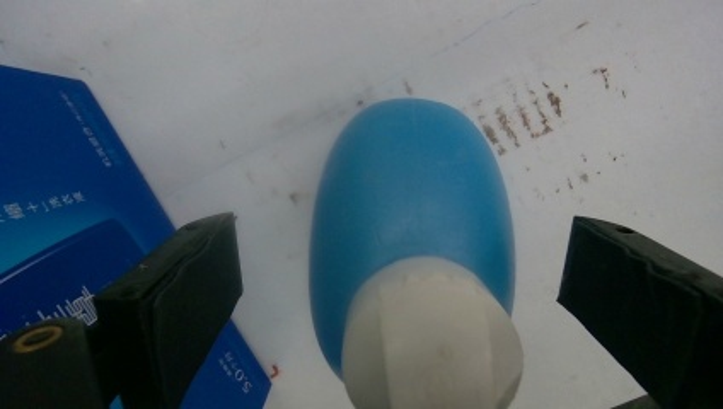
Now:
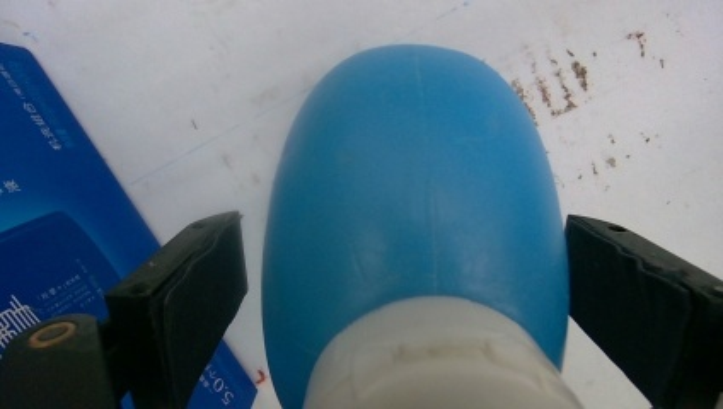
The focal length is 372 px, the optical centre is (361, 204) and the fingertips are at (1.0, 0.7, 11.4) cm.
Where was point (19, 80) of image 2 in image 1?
[79, 108]
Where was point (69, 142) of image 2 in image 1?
[117, 160]
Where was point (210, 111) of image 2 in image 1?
[236, 134]
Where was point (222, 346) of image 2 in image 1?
[239, 342]
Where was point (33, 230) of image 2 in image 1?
[94, 234]
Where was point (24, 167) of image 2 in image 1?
[84, 181]
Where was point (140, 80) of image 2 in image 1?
[177, 107]
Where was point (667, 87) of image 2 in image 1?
[629, 114]
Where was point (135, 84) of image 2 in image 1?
[173, 110]
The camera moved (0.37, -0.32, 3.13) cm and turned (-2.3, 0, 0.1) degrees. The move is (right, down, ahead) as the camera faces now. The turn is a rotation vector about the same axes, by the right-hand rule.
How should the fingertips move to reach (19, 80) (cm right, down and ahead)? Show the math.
Same point in image 1: (79, 108)
Lens distortion: small
Corrected for the turn = (79, 108) rotated by (2.3, 0, -0.1) degrees = (76, 92)
Parallax in x = 76 - 19 = 57 px
Pixels from centre = 76 - 361 = -285 px
Depth = (focal length × move right - pixels from centre × move ahead) / parallax = (372 × 0.37 - (-285) × 3.13) / 57 = (137.64 - (-892.05)) / 57 = 1029.69 / 57 = 18.1 cm
Right of the camera ≈ -16.8 cm
Down from the camera ≈ -6.1 cm
Offset = (right, down, depth) - fingertips = (-16.8, -6.1, 18.1) - (1.0, 0.7, 11.4) = (-17.8, -6.8, 6.7) cm
Would the fingertips close on that exact spot? no
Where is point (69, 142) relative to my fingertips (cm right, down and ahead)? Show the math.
Same point in image 1: (117, 160)
Lens distortion: small
Corrected for the turn = (117, 160) rotated by (2.3, 0, -0.1) degrees = (116, 145)
Parallax in x = 116 - 69 = 47 px
Pixels from centre = 116 - 361 = -245 px
Depth = (focal length × move right - pixels from centre × move ahead) / parallax = (372 × 0.37 - (-245) × 3.13) / 47 = (137.64 - (-766.85)) / 47 = 904.49 / 47 = 19.2 cm
Right of the camera ≈ -15.3 cm
Down from the camera ≈ -3.3 cm
Offset = (right, down, depth) - fingertips = (-15.3, -3.3, 19.2) - (1.0, 0.7, 11.4) = (-16.3, -4.0, 7.8) cm
Would the fingertips close on that exact spot? no
